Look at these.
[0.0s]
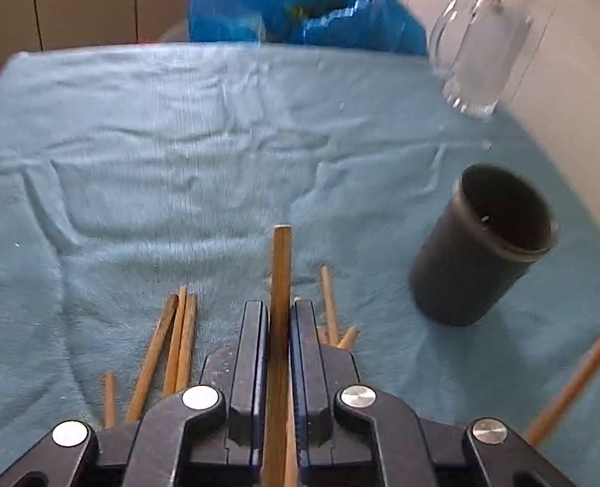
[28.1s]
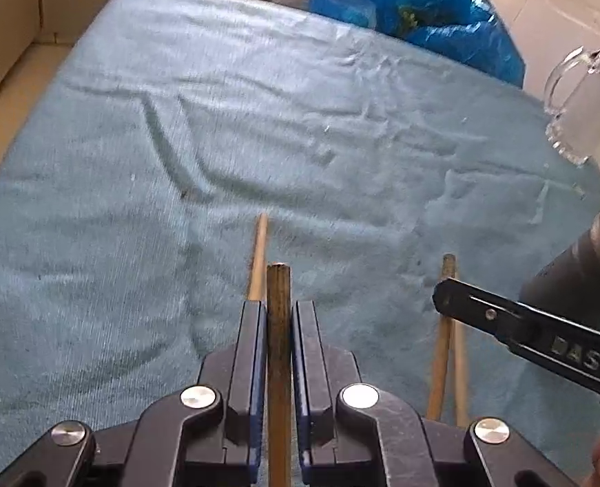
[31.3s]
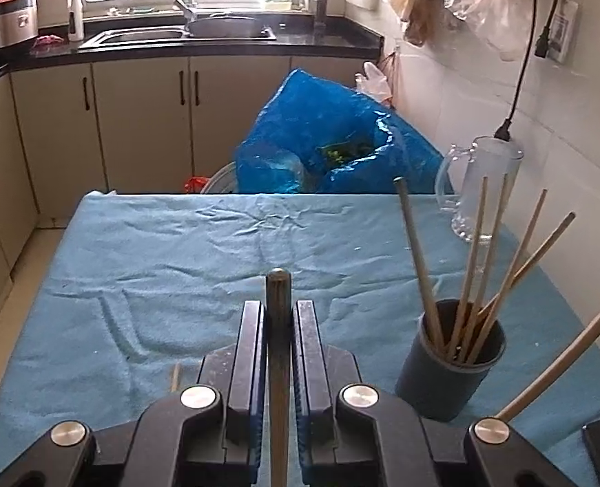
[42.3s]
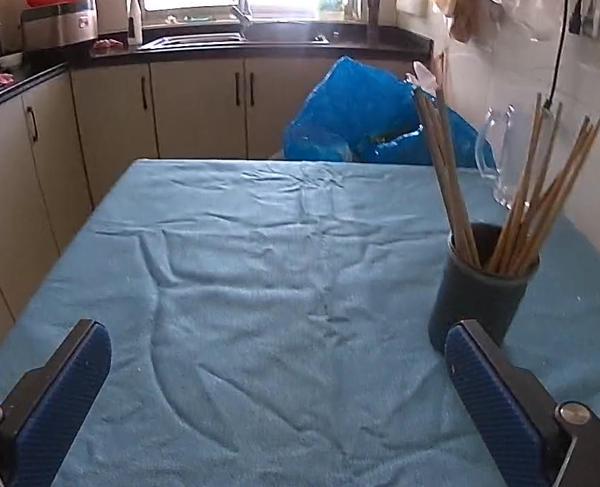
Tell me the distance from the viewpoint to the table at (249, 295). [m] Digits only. 0.417
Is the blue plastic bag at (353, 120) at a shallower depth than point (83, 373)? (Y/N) N
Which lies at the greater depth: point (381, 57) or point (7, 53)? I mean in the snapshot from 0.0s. point (7, 53)
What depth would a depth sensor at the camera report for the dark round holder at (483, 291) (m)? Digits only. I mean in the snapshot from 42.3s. 0.305
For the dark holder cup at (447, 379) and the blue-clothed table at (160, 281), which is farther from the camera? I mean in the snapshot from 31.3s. blue-clothed table
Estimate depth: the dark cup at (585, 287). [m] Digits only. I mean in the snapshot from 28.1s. 0.245
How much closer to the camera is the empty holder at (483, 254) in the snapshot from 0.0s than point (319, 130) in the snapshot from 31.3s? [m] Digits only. 0.672
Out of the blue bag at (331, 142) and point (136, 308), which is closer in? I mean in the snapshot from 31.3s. point (136, 308)
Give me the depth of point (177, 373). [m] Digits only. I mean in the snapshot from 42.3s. 0.328
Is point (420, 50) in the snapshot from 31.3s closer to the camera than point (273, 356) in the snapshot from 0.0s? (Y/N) N
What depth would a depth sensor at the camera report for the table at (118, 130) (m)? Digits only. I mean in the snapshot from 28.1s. 0.283
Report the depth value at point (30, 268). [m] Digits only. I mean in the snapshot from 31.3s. 1.480
